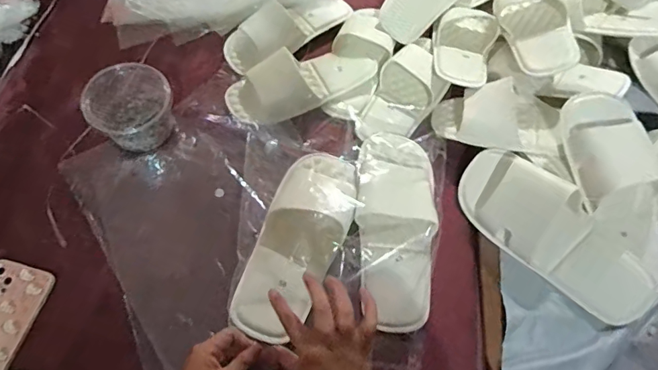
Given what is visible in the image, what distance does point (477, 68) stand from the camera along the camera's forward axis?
698 millimetres

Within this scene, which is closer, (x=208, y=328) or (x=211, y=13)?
(x=208, y=328)

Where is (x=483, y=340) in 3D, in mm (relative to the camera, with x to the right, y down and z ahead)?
(194, 196, 573)

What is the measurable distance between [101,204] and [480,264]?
518mm

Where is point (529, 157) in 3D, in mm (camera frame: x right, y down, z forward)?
(279, -38, 638)

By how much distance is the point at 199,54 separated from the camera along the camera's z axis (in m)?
0.733

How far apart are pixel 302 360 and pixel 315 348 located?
0.022 meters

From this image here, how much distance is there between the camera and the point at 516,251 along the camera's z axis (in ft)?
1.964

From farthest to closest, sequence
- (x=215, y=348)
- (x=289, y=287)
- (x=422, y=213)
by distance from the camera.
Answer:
1. (x=422, y=213)
2. (x=289, y=287)
3. (x=215, y=348)

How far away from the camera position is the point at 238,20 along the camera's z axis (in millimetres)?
737

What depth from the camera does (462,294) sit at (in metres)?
0.596

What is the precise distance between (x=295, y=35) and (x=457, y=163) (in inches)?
12.60

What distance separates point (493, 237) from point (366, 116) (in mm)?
248

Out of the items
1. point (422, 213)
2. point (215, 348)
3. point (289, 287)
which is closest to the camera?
point (215, 348)

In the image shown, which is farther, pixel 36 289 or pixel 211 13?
pixel 211 13

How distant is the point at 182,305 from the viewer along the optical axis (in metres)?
0.567

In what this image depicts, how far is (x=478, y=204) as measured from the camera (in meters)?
0.628

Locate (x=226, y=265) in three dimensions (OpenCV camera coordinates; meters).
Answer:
(-0.131, 0.103, 0.586)

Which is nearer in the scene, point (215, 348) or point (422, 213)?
point (215, 348)

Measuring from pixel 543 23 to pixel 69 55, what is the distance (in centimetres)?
73.3

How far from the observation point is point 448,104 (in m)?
0.705

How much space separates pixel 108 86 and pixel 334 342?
449 mm

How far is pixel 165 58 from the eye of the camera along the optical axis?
2.389 ft
